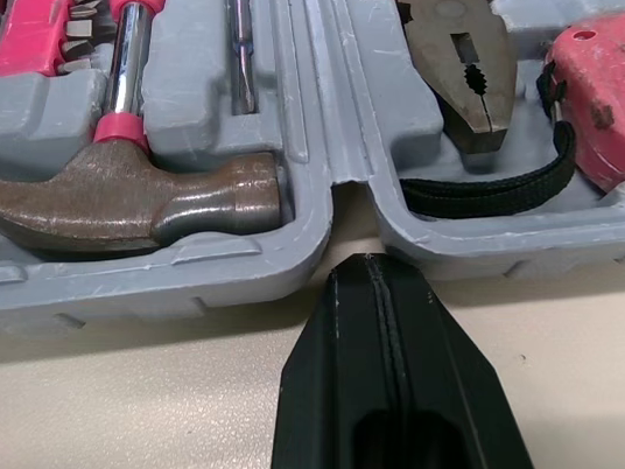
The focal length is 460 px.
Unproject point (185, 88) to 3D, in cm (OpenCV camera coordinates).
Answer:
(-3.1, -3.6, 11.0)

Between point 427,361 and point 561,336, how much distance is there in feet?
0.158

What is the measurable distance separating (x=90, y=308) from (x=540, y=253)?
85 millimetres

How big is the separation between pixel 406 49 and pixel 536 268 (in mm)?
62

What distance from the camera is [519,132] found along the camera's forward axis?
4.30 inches

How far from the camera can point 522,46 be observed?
0.121 m

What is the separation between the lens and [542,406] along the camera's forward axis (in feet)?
0.289

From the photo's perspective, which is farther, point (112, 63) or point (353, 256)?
point (112, 63)

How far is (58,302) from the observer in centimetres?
8.1

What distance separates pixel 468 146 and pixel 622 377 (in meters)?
0.058

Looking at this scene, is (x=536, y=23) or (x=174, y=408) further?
(x=536, y=23)

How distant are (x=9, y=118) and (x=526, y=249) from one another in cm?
11.6

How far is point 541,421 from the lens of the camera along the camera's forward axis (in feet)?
0.285

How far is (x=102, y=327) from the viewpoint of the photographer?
98 mm

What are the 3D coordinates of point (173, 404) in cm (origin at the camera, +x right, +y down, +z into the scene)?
(-2.8, 3.4, 9.2)

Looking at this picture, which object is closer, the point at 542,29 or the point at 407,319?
the point at 407,319

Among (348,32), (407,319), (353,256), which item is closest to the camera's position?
(407,319)

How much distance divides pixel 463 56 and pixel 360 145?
0.131ft

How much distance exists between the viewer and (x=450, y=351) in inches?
2.59

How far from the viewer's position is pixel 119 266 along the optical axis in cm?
8.3

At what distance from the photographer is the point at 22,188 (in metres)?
0.093

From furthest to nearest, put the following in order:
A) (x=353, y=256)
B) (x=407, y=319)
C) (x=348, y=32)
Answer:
1. (x=348, y=32)
2. (x=353, y=256)
3. (x=407, y=319)

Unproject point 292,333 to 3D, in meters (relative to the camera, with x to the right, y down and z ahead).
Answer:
(-0.004, 0.021, 0.097)
